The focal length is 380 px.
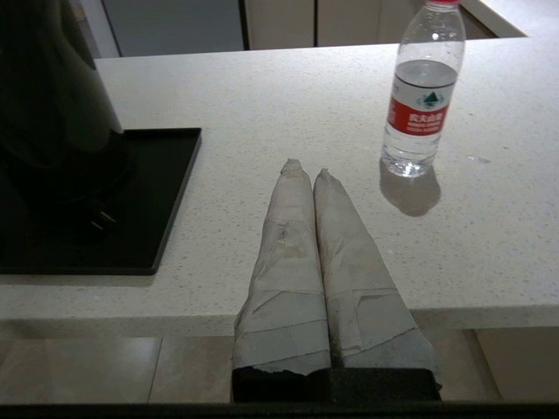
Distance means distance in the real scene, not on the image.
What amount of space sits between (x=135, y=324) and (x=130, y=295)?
27 millimetres

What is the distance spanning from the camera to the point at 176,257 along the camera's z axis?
1.222 feet

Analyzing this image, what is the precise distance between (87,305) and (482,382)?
3.762 ft

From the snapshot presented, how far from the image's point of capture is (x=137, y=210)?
417 mm

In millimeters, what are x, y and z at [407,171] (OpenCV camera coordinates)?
(148, -43, 434)

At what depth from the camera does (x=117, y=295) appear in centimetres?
34.5

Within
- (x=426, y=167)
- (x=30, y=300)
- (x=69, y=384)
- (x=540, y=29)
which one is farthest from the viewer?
(x=69, y=384)

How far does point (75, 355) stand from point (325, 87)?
1.072 m

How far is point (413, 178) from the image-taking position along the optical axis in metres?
0.436

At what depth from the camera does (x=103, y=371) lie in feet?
3.527

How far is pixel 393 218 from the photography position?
39.4 centimetres

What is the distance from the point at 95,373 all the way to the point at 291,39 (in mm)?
1508

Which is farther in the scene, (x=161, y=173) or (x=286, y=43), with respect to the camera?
(x=286, y=43)

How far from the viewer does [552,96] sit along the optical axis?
541mm

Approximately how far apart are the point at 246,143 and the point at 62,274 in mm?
266

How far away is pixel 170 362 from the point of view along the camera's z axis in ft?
3.537

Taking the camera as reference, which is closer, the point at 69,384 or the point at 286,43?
the point at 69,384

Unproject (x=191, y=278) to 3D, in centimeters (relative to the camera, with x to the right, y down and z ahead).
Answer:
(-8.4, 6.6, 35.3)

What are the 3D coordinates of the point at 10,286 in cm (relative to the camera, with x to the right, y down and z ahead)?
(-26.1, 7.4, 35.7)

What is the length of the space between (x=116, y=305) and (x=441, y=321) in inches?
11.48

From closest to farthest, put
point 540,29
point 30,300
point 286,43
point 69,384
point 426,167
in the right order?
1. point 30,300
2. point 426,167
3. point 540,29
4. point 69,384
5. point 286,43

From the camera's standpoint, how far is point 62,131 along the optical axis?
0.377 meters
